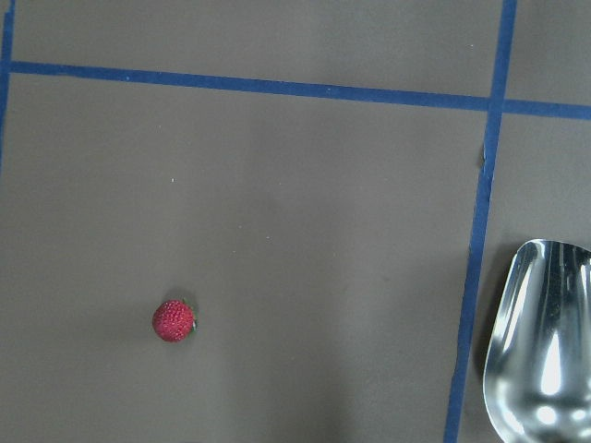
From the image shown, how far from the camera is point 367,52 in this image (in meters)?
0.321

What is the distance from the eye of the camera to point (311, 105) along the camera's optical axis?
328 millimetres

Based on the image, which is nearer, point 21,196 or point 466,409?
point 466,409

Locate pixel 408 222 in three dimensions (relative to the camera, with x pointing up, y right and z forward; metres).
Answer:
(-0.002, 0.084, 0.322)

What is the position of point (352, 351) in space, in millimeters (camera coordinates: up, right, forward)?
(-101, 43, 330)

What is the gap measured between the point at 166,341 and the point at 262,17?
0.884ft

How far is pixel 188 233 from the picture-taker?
13.57 inches

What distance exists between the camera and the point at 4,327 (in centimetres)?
36.9

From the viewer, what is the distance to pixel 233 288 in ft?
1.120

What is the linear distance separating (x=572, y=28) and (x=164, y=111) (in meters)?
0.309

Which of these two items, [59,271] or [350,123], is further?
[59,271]

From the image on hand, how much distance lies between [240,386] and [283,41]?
0.274m

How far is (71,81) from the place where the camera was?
0.353 metres

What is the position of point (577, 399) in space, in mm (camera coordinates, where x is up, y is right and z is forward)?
(-122, 190, 288)

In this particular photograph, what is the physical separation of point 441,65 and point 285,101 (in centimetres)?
11.9

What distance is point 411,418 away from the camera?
325 millimetres

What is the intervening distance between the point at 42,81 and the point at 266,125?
0.196 meters

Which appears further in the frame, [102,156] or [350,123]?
[102,156]

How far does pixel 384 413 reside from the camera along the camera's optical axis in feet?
1.076

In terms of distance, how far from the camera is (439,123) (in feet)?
1.038

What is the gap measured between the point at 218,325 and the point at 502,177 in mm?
245
